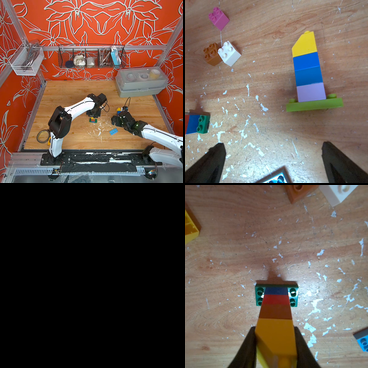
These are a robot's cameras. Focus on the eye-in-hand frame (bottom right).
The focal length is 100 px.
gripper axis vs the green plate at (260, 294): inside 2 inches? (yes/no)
Yes.
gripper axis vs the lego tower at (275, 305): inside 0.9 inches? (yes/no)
Yes.
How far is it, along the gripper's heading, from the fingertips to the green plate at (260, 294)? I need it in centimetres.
Close to 6.0 centimetres.
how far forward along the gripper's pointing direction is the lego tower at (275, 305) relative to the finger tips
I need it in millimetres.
I'd say 21 millimetres.
